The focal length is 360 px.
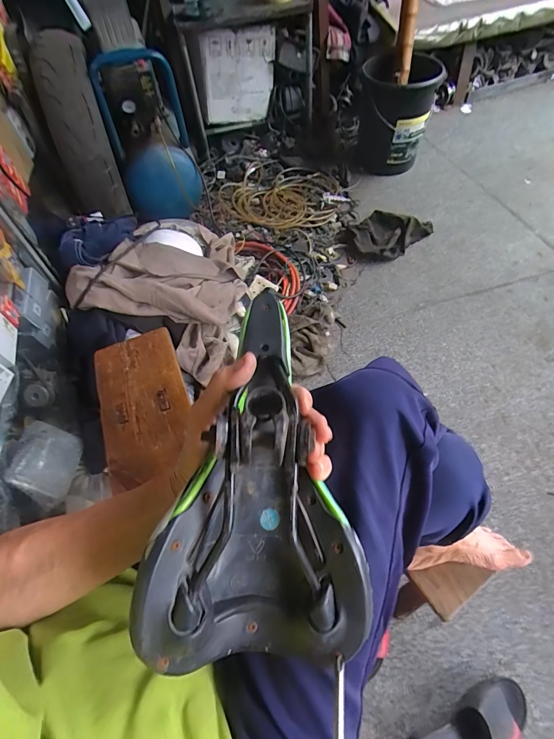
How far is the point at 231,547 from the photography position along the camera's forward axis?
246mm

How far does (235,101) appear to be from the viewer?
1.72m

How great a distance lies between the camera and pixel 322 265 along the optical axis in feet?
4.33

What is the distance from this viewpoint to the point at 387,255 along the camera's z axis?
1.35 meters

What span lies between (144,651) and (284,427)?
0.15m

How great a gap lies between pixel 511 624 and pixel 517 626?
0.041ft

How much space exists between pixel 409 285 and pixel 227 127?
126.3 cm

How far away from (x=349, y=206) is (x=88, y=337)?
121.6 centimetres

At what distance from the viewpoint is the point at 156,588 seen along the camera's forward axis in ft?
0.69

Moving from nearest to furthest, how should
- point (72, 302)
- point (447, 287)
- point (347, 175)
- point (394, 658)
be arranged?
point (394, 658) < point (72, 302) < point (447, 287) < point (347, 175)

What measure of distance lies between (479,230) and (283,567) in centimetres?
162.1

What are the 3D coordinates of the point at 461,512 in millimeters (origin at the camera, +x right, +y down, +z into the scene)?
(164, 127, 324)

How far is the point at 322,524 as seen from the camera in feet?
0.78

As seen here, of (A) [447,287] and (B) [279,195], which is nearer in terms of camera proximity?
(A) [447,287]

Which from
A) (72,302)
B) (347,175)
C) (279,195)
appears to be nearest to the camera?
(72,302)

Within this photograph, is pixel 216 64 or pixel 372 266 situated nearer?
pixel 372 266

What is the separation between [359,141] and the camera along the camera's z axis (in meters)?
1.79

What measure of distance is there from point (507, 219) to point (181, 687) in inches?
71.94

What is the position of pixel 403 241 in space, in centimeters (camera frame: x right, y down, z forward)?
(47.8, -48.5, 137.9)

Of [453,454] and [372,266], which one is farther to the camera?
[372,266]

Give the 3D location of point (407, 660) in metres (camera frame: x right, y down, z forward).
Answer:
(0.258, 0.575, 0.720)

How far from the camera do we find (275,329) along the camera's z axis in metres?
0.29

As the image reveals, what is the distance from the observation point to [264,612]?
24.3 centimetres
